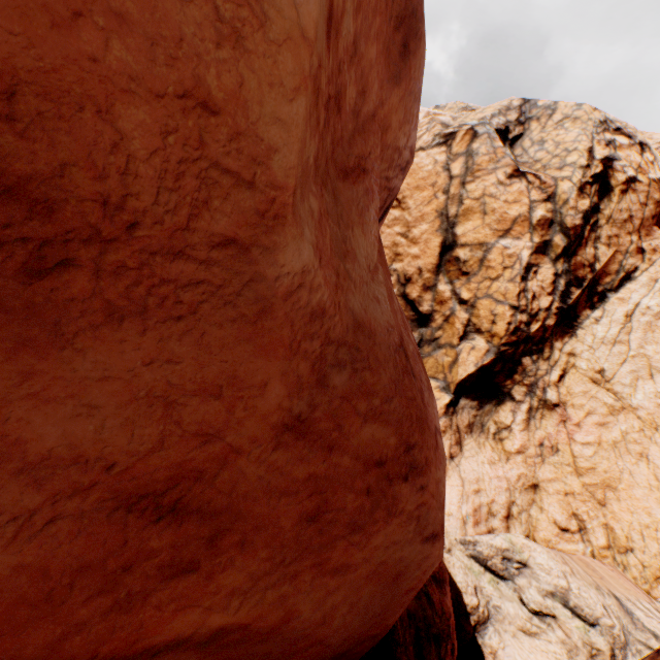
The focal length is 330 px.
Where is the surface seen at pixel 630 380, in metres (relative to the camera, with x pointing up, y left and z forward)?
(-2.71, -16.30, 17.89)

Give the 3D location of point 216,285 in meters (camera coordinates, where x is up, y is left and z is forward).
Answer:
(0.18, 0.47, 1.35)

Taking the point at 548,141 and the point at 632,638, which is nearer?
the point at 632,638

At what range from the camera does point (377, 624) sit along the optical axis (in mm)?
2895

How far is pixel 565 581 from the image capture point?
1248cm

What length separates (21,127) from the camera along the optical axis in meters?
0.85

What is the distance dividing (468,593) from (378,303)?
15235mm

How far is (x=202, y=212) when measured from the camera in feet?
3.98

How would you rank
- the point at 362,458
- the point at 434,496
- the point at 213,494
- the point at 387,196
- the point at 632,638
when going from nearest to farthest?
the point at 213,494
the point at 362,458
the point at 434,496
the point at 387,196
the point at 632,638

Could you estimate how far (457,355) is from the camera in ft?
60.5

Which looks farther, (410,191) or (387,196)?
(410,191)

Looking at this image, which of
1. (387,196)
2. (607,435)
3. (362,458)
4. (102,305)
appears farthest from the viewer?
(607,435)

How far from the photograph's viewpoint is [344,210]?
2.36 m

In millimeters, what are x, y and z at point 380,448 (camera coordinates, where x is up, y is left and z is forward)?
(-897, -380, 2508)

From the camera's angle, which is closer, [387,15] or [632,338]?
[387,15]

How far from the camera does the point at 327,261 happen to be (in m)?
1.93

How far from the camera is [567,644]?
38.2ft

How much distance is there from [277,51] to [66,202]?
2.92ft

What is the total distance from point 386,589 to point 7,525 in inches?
111

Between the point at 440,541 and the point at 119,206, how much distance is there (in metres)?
3.76

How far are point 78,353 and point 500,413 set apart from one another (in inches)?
835

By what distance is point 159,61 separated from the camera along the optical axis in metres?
0.96

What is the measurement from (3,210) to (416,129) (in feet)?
11.7
